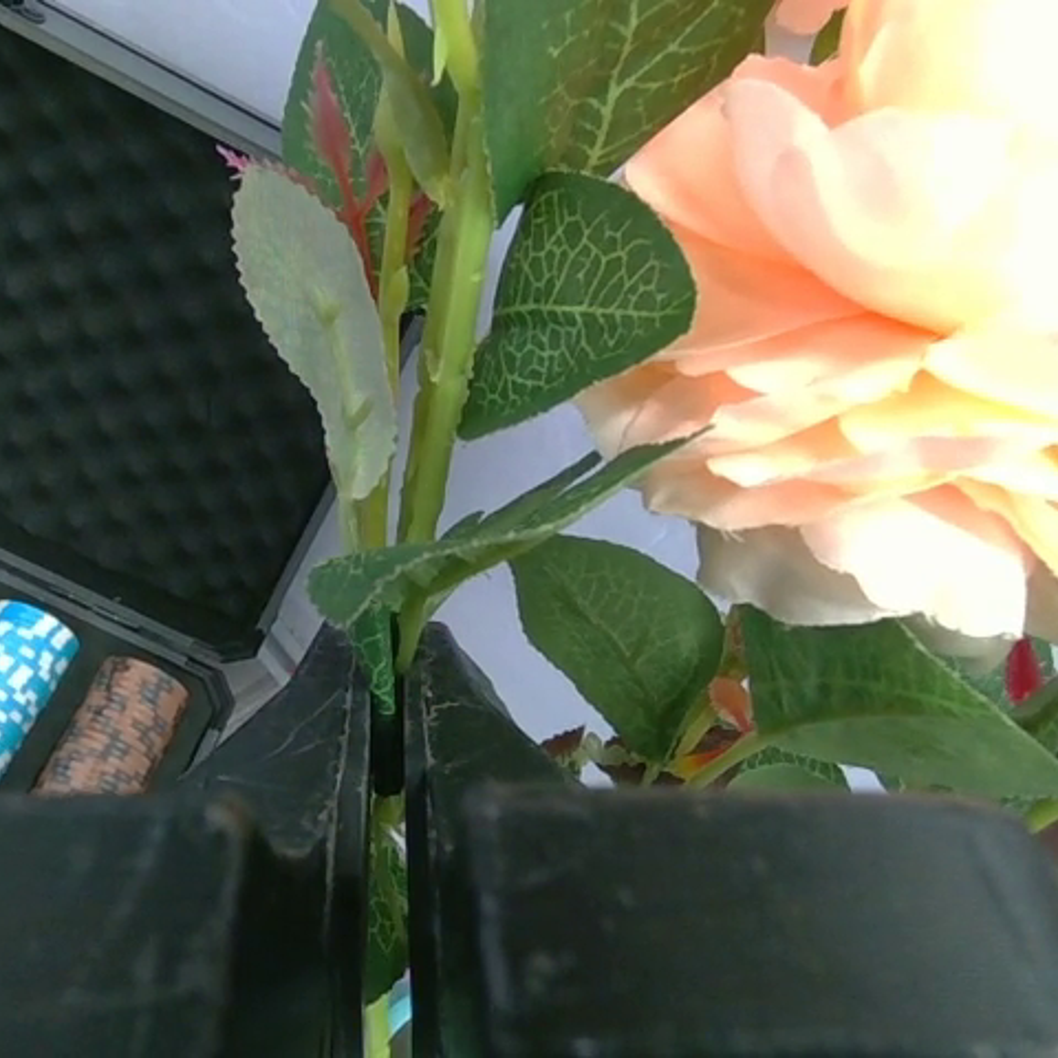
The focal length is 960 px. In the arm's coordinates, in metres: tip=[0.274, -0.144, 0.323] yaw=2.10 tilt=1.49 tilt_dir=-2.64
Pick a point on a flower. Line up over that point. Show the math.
Flower: at (1006, 358)
Where the gripper would land: (184, 951)
Error right in the image ~ 0.034 m
Error up in the image ~ -0.008 m (measured parallel to the ground, though from here the point appears above the landing spot)
Image right, in the arm's axes = (cos(yaw), sin(yaw)) = (cos(2.10), sin(2.10)) = (-0.505, 0.863)
Image up, in the arm's axes = (-sin(yaw), cos(yaw)) = (-0.863, -0.505)
Move = error right * image right + error up * image up = 0.034 * (-0.505, 0.863) + (-0.008) * (-0.863, -0.505) = (-0.010, 0.033) m
Goal = tip + move = (0.274, -0.144) + (-0.010, 0.033) = (0.264, -0.111) m
Distance to move = sqrt((-0.010)**2 + 0.033**2) = 0.034 m
Already lined up (within 0.02 m)? 0.034 >= 0.02, so no
